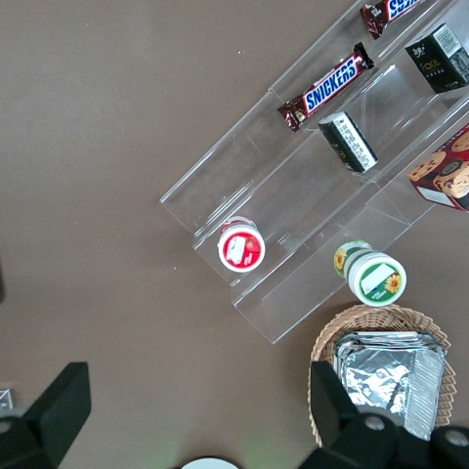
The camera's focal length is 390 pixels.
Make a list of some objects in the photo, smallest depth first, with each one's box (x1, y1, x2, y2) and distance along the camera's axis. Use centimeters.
1. white sunflower label jar: [334, 240, 406, 307], 36.7 cm
2. small black box: [319, 112, 377, 173], 40.4 cm
3. white red lid jar: [218, 216, 266, 273], 40.9 cm
4. brown chocolate bar: [277, 43, 374, 131], 48.8 cm
5. silver foil package: [334, 332, 447, 440], 58.5 cm
6. wicker basket: [308, 305, 456, 447], 61.9 cm

